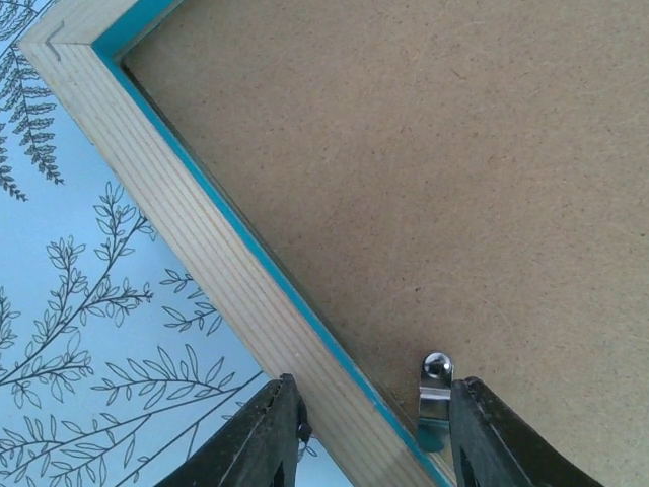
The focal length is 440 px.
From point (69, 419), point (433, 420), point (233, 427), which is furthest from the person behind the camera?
point (69, 419)

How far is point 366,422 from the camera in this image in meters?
0.101

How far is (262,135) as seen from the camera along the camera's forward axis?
0.122 m

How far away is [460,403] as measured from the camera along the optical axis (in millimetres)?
82

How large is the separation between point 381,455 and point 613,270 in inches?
2.83

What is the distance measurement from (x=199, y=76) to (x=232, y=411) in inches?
3.64

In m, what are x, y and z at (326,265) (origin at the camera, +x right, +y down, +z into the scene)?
(0.001, 0.006, 0.116)

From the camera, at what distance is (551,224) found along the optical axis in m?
0.106

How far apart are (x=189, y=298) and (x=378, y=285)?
0.171 ft

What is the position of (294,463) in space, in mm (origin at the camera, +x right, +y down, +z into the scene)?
(-6, 47, 95)

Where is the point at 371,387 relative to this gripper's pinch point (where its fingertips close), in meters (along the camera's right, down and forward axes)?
(0.001, 0.001, 0.014)

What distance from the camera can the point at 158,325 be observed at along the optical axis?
0.125 metres

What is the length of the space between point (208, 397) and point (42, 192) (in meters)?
0.077

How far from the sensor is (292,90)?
4.76 inches

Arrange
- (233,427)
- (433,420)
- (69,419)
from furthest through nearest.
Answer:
(69,419), (433,420), (233,427)

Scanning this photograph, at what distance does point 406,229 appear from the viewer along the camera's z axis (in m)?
0.113

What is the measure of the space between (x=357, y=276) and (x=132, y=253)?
0.210 ft

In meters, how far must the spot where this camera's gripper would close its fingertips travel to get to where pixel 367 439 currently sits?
0.012

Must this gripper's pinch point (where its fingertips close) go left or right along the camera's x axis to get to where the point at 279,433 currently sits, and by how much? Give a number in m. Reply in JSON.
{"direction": "left", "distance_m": 0.019}

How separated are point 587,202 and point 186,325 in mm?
110

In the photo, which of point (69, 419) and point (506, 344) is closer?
point (506, 344)

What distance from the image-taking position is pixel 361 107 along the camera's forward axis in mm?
117

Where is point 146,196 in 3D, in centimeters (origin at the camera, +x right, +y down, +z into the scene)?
(-4.4, -1.2, 11.4)

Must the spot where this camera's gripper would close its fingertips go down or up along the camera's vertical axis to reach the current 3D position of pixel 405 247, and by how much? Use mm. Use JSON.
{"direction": "up", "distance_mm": 33}

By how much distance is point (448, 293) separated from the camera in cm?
11.0

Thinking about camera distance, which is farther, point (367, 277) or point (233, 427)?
point (367, 277)

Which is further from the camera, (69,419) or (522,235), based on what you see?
(69,419)
